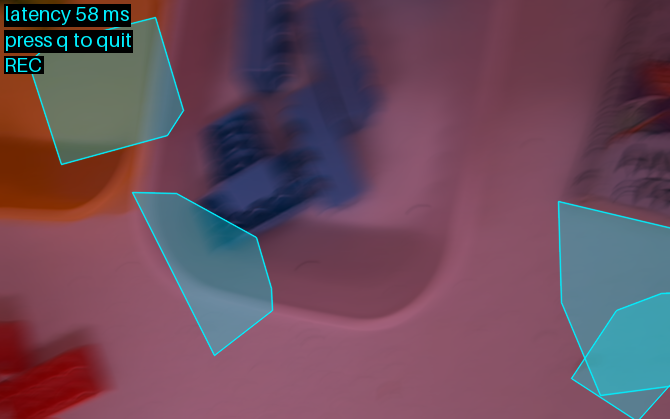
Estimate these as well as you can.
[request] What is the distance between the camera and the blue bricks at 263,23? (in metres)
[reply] 0.29m
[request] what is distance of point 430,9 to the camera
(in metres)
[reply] 0.31m
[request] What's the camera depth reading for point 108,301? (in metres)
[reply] 0.30m
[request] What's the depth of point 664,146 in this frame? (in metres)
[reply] 0.28m
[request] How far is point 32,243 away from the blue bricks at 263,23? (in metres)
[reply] 0.21m
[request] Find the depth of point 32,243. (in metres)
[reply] 0.31m
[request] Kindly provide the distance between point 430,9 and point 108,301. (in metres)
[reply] 0.26m
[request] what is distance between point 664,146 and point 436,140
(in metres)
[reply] 0.11m
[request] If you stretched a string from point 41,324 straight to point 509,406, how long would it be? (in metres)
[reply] 0.30m
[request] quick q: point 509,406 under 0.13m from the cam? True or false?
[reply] false
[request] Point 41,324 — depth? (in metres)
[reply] 0.30m
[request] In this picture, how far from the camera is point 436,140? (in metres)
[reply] 0.30m
